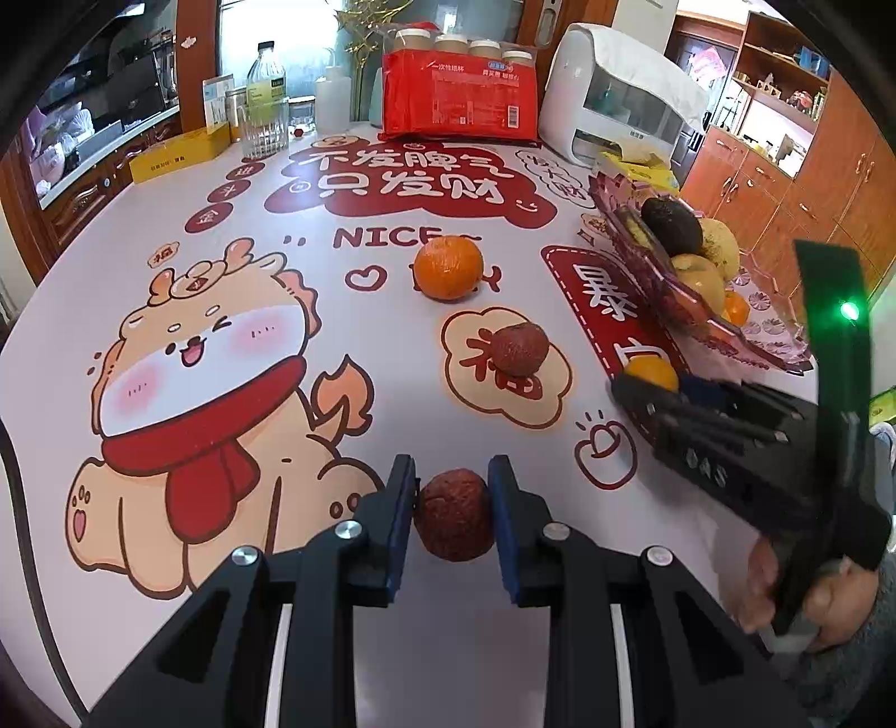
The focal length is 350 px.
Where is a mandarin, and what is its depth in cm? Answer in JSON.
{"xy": [448, 267], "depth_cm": 20.2}
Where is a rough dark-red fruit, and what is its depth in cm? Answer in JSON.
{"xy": [455, 518], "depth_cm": 10.0}
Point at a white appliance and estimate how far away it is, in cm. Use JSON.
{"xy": [620, 107], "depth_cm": 39.9}
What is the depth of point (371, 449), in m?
0.16
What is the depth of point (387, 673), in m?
0.10
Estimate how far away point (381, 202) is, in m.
0.30
